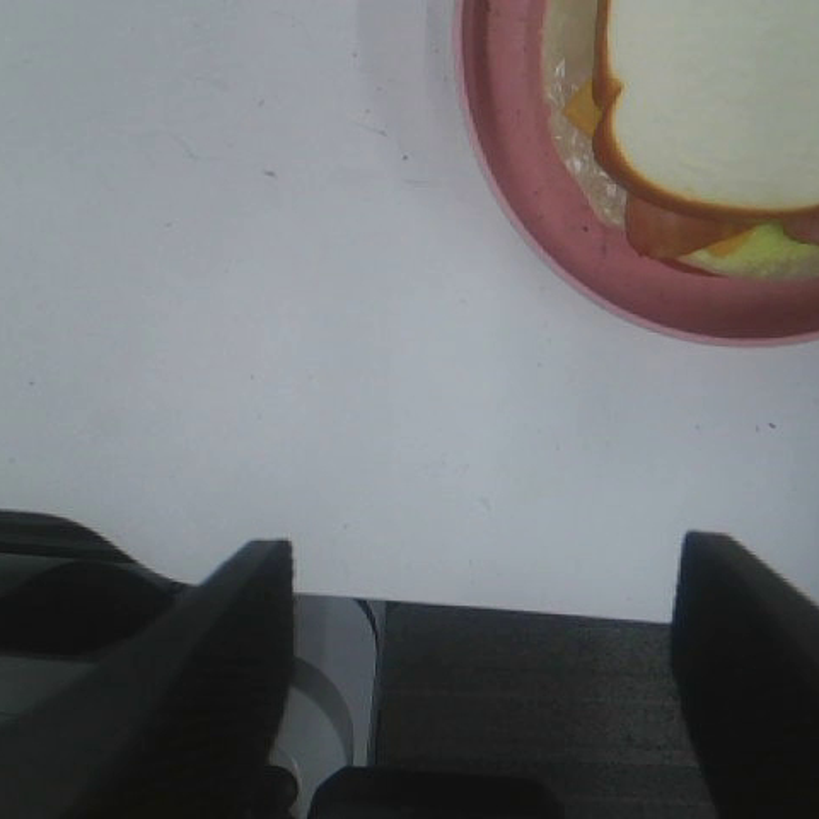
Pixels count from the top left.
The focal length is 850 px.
How far across, left or right, is the round pink plate at <526, 205> from the jaws in metres? Format: JSON Count left as positive.
Answer:
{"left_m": -0.020}
In the tool frame, what's the up-or-down component of the offset to the sandwich at <773, 120> from the tool axis in metres? Format: JSON Positive means up.
Answer:
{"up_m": 0.052}
Sideways adjustment for the sandwich at <773, 120> in metres? Format: JSON Positive means left.
Answer:
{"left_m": -0.095}
Along the approach direction, how far is the sandwich at <773, 120> past the fingertips in metres? Format: JSON
Answer:
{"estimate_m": 0.178}
Where is the round pink plate at <526, 205> vertically relative to where my hand is pointing, in the wrist camera image in metres? Format: JSON Positive means up.
Answer:
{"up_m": 0.021}
